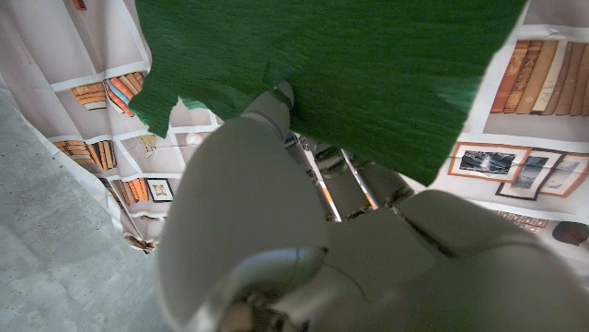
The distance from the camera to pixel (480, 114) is 0.373 meters.
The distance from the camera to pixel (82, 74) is 0.569 meters.
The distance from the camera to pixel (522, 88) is 0.343 meters.
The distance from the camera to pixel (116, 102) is 0.579 meters.
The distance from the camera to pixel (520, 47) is 0.322 meters.
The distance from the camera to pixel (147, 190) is 0.745 meters.
